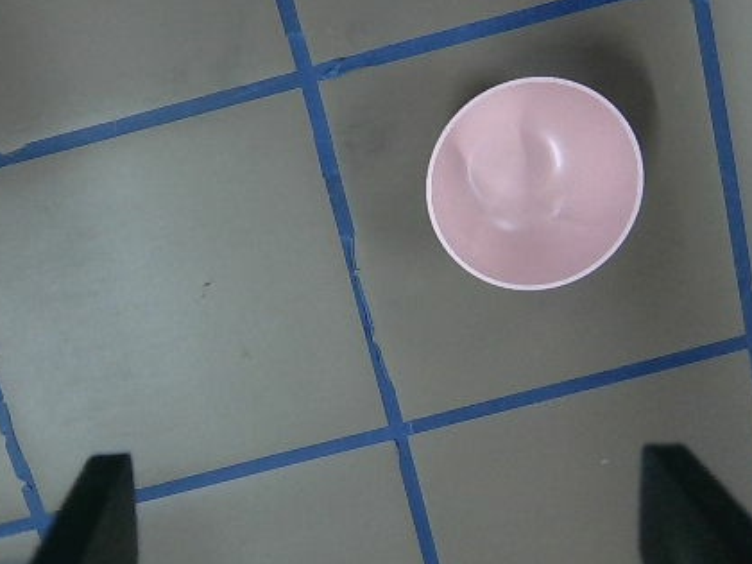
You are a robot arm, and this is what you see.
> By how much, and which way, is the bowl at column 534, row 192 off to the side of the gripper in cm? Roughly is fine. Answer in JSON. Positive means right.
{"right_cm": 12}
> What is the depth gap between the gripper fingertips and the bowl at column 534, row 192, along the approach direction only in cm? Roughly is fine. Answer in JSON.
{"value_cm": 35}
